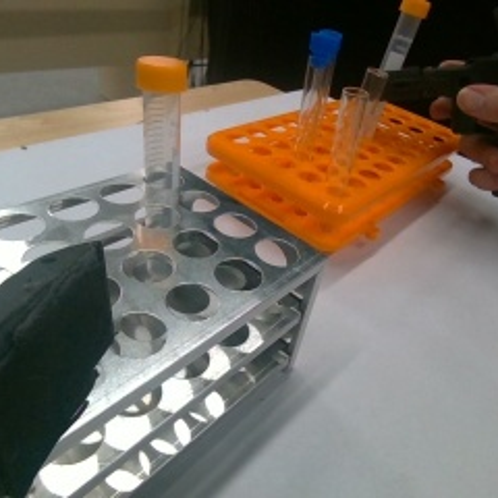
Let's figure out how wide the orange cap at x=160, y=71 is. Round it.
I'd put it at 2 cm.
